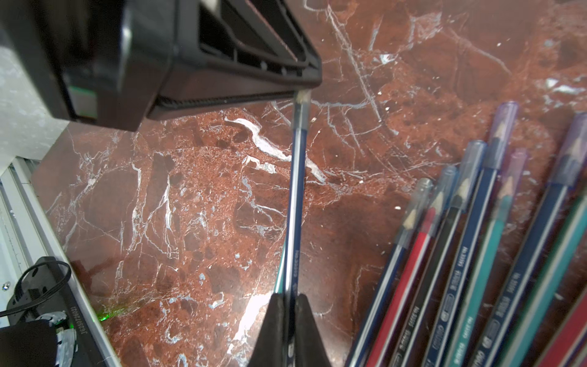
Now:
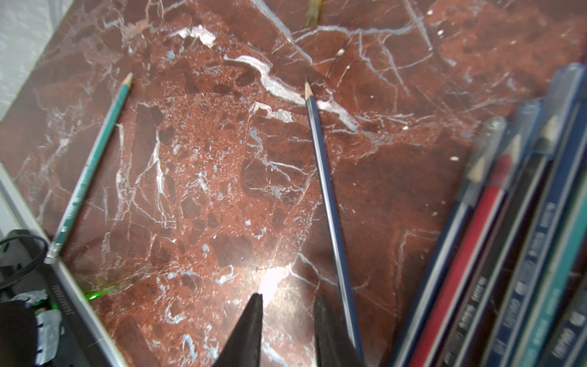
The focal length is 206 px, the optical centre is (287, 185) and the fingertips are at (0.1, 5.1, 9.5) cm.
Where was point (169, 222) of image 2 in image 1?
[173, 253]
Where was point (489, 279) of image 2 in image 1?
[421, 308]
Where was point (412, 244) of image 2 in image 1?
[365, 277]
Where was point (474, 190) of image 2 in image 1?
[406, 235]
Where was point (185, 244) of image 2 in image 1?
[185, 272]
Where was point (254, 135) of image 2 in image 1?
[245, 183]
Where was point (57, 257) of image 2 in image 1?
[77, 281]
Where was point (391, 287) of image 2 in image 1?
[349, 314]
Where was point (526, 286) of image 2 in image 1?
[448, 314]
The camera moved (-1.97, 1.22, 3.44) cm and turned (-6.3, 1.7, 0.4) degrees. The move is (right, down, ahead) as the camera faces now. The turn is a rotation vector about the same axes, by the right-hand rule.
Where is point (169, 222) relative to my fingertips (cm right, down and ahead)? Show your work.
In image 1: (173, 253)
Lens distortion: small
Corrected for the turn = (173, 253) rotated by (6.3, -1.7, -0.4) degrees = (169, 230)
Shift in y = 230 - 222 = 8 px, too small to triangulate
Depth by eye ≈ 16.4 cm
Right of the camera ≈ -9.4 cm
Down from the camera ≈ 2.7 cm
Offset = (right, down, depth) - fingertips = (-9.4, 2.7, 16.4) - (0.1, 5.1, 9.5) = (-9.5, -2.4, 6.9) cm
Between the fingers? no
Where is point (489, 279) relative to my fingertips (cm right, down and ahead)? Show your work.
In image 1: (421, 308)
Lens distortion: small
Corrected for the turn = (421, 308) rotated by (6.3, -1.7, -0.4) degrees = (406, 276)
Shift in x = 406 - 489 = -83 px
Pixels from centre = 406 - 287 = 119 px
Depth = (focal length * move right - pixels from centre * move ahead) / shift = (206 * (-1.97) - 119 * 3.44) / (-83) = (-405.82 - 409.36) / (-83) = -815.18 / (-83) = 9.8 cm
Right of the camera ≈ 9.7 cm
Down from the camera ≈ 4.2 cm
Offset = (right, down, depth) - fingertips = (9.7, 4.2, 9.8) - (0.1, 5.1, 9.5) = (9.6, -0.9, 0.3) cm
Between the fingers? no
